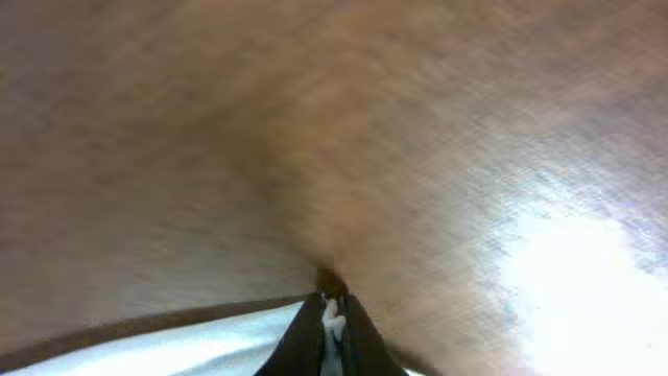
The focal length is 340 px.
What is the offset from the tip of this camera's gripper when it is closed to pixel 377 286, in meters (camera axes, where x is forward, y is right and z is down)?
(0.003, 0.014, -0.006)

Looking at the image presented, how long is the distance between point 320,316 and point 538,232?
0.206 feet

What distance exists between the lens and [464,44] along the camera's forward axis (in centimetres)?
8.2

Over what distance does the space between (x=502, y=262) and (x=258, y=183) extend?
7.1cm

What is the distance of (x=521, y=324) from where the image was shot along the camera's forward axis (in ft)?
0.322

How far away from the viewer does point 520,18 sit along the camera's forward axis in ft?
0.262

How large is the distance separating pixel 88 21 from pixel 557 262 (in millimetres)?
139

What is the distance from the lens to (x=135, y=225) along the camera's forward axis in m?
0.096

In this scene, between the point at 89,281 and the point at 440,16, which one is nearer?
the point at 440,16

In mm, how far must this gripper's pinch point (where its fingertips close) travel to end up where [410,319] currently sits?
24

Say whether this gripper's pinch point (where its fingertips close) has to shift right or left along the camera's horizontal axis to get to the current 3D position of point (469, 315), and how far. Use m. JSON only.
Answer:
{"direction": "right", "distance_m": 0.041}

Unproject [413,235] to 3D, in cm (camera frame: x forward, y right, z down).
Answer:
(9.3, 2.3, 1.3)

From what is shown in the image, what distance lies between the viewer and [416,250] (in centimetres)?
9.4

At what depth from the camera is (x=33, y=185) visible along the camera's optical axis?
95 millimetres

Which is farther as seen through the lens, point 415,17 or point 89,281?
point 89,281

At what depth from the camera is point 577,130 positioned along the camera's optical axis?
3.35 inches

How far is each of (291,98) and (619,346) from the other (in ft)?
0.386

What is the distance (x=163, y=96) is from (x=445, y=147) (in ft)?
0.244

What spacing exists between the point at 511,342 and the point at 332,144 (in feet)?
0.259

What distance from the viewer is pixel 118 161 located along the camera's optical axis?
9.2cm

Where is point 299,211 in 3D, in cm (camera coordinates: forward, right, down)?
(9.3, -0.9, 0.7)

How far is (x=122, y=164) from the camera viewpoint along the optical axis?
0.303ft

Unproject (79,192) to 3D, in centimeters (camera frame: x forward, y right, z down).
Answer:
(9.5, -7.1, 0.2)
